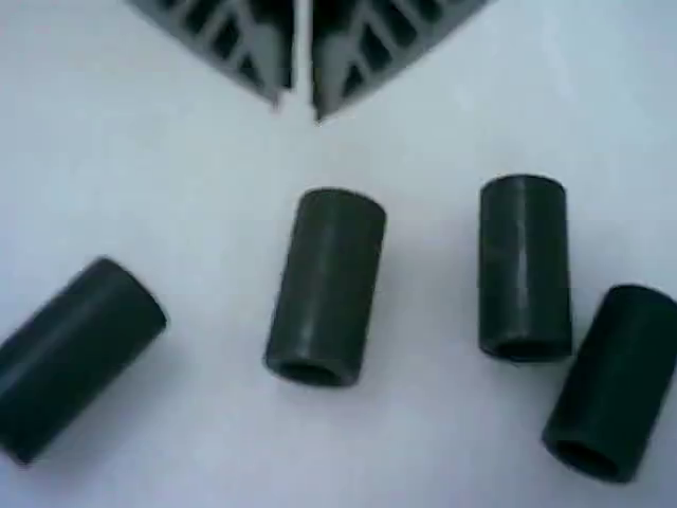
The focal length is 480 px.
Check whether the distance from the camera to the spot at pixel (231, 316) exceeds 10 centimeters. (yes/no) Yes
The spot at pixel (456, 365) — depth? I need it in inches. The camera is 9 inches from the spot at pixel (456, 365).
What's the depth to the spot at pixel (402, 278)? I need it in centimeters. Around 23 centimeters.
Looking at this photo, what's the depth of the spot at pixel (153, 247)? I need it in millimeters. Somewhere near 235 millimeters.
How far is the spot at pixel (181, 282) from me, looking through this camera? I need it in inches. Around 9 inches.
